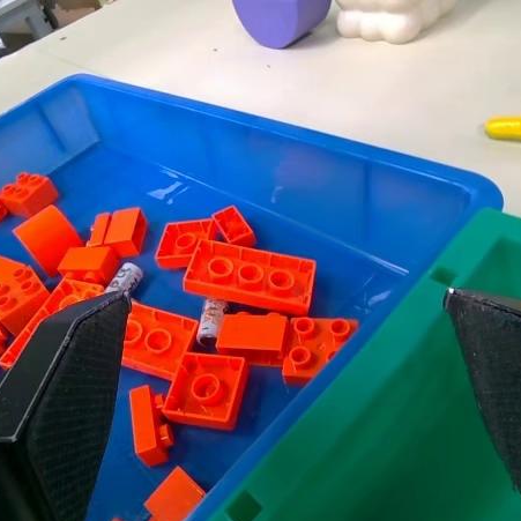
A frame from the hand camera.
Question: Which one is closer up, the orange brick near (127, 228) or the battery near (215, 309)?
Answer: the battery

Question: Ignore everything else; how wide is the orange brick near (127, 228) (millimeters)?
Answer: around 21 mm

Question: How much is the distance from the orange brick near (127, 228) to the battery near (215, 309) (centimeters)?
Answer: around 9.3 cm

